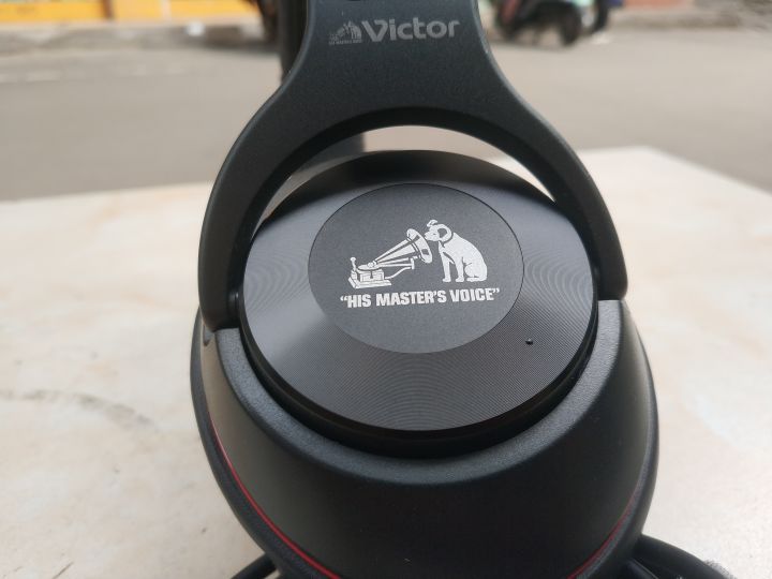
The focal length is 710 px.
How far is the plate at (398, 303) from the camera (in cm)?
11.5
